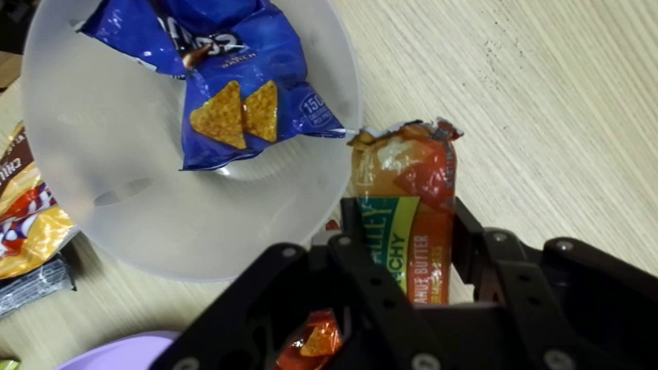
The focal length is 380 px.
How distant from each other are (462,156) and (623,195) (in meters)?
0.116

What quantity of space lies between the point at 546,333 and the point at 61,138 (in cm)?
27.8

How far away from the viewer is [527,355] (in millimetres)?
72

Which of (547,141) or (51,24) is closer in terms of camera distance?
(51,24)

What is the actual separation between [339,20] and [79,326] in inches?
13.61

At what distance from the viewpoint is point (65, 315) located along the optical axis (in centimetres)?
34.1

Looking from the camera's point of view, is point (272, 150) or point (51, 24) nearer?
point (51, 24)

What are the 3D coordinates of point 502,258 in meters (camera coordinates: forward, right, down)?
(0.116, 0.052, 0.022)

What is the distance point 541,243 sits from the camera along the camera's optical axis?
28.2cm

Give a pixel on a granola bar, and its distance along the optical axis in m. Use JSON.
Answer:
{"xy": [406, 174], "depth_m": 0.147}

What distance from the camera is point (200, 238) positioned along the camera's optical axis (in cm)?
25.1

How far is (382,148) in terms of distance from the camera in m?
0.149

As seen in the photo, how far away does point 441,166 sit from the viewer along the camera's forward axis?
145 mm

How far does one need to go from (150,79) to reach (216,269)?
16.3 cm

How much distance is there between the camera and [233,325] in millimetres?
89

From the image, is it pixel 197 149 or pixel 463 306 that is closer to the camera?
pixel 463 306

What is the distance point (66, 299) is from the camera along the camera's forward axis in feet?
1.110

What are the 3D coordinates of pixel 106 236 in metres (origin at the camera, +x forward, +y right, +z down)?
(0.232, -0.138, 0.031)
